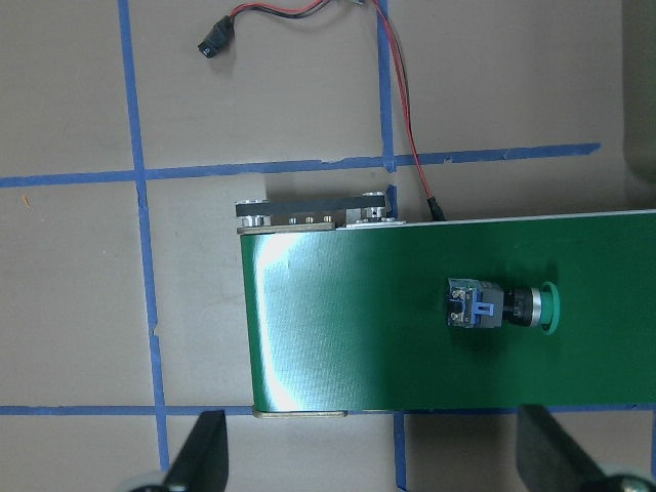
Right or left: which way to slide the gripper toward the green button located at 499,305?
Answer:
My answer: right.
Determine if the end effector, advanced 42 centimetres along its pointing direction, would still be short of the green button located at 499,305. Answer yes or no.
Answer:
No.
